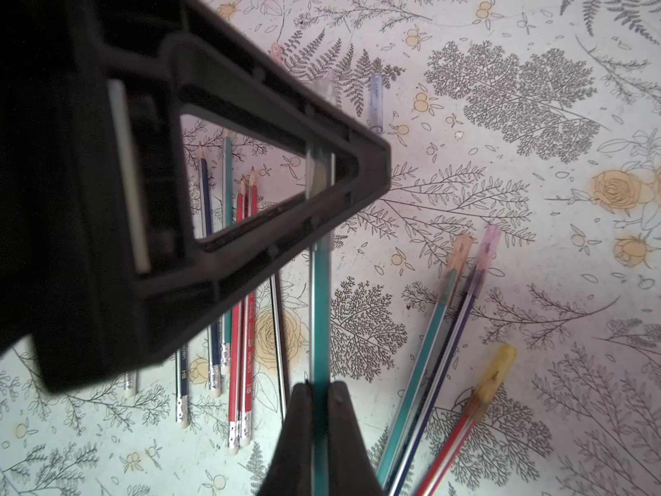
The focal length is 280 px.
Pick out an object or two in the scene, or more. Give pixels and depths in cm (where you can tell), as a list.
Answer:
- clear protective cover (323,87)
- teal pencil (321,308): 9.2 cm
- loose clear cover (375,103)

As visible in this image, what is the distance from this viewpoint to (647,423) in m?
0.168

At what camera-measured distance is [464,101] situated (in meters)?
0.223

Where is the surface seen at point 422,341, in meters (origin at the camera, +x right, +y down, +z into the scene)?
(0.060, 0.057, 0.187)

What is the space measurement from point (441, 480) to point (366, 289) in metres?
0.112

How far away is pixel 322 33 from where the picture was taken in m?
0.250

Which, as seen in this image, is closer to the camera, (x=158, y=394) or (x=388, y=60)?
(x=158, y=394)

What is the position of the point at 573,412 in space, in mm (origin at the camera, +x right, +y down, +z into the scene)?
(142, 90, 171)

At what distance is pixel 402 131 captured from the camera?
0.221 m

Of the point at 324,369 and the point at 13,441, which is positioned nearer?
the point at 324,369

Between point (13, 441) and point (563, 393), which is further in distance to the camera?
point (13, 441)

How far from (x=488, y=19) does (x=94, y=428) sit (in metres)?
0.426

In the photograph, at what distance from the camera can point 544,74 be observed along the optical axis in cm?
22.2

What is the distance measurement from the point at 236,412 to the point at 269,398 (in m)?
0.022

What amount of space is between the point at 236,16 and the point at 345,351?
30.2cm

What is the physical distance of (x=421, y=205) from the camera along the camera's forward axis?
0.206m

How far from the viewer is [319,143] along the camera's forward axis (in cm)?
8.4

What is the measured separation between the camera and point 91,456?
19.0cm
